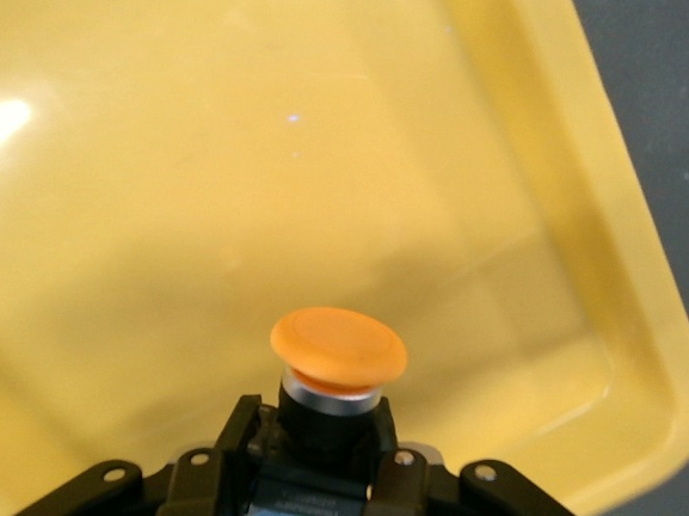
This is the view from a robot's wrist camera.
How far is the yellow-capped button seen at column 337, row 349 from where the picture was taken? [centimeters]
12.1
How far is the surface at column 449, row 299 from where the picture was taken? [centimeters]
18.5
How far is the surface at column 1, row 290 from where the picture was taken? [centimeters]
16.7
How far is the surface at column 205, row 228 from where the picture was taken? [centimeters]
16.8
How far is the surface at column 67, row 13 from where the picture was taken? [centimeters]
14.3
